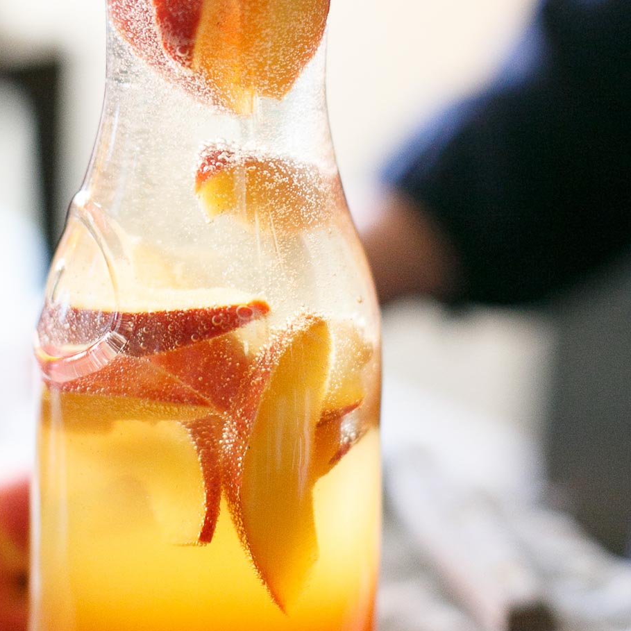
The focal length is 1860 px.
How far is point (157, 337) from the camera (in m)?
0.468
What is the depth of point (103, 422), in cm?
47.6
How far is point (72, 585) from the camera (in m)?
0.491
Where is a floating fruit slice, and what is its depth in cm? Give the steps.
Pixel: (279, 455)
Edge pixels: (274, 600), (294, 320)
Apparent size = √((294 − 274)² + (600 − 320)²) = 281 px
Actual size ≈ 7.1 cm
Depth = focal length × actual size ÷ apparent size = 1860 × 7.1 ÷ 281 = 47.0 cm
